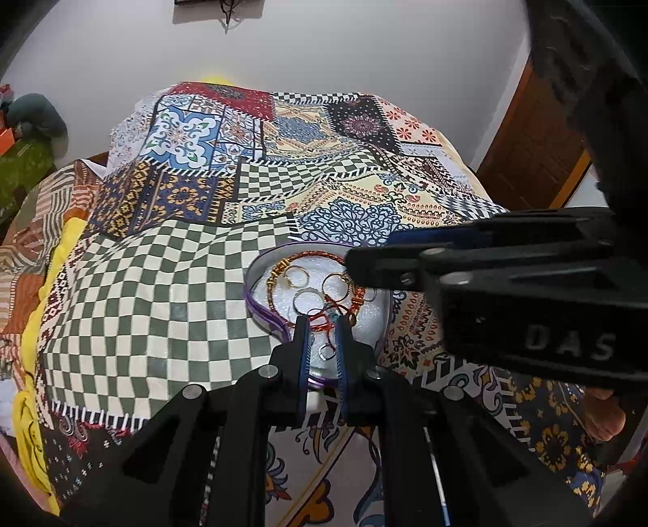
Estimate the distance from the camera to the bedspread at (170, 292).
A. 0.096 meters B. 0.057 meters C. 0.161 meters
C
depth check: the tray at (259, 264) beyond pixel (448, 401)?
A. Yes B. No
A
which is deeper pixel (223, 145) or pixel (329, 425)
A. pixel (329, 425) B. pixel (223, 145)
B
Which is farther out, pixel (344, 178) or pixel (342, 260)?
A. pixel (342, 260) B. pixel (344, 178)
B
Compare the depth of pixel (470, 100) and pixel (197, 152). Which is farther?
A. pixel (470, 100) B. pixel (197, 152)
A
In three-dimensional space, how far apart are the tray at (259, 264) and the bedspread at (170, 292)?
A. 0.038 meters B. 0.077 meters
B
